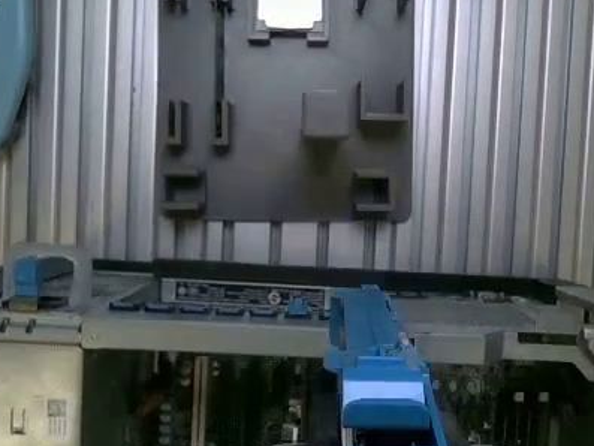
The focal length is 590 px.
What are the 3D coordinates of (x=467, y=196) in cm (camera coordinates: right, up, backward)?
(14.4, 2.2, -48.9)

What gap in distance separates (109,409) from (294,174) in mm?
222

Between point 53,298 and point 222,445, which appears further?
point 222,445

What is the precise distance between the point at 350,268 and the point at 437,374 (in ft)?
0.372

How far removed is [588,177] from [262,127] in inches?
10.92

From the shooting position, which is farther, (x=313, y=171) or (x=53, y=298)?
(x=313, y=171)

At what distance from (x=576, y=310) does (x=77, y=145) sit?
0.402 m

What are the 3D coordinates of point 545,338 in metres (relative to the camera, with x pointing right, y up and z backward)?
(0.148, -0.069, -0.340)

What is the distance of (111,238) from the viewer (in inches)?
19.28

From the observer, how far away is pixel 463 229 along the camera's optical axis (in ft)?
1.603

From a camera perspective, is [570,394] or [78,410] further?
[570,394]

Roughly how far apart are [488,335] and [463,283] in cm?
14.7

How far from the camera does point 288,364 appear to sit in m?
0.480

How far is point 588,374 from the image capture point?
34.1cm

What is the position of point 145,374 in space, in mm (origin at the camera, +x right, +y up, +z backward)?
(-113, -114, -447)

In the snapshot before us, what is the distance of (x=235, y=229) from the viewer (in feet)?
1.605

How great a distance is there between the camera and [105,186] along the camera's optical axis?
0.488 metres

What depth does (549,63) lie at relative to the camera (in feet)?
1.584

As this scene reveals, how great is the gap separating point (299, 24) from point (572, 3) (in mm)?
234

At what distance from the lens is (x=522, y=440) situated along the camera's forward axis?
47.6 cm

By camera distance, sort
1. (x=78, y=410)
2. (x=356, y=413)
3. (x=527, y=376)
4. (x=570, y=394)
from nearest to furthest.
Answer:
(x=356, y=413) < (x=78, y=410) < (x=570, y=394) < (x=527, y=376)

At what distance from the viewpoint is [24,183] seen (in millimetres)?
488

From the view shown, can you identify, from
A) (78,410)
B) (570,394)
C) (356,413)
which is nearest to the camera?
(356,413)
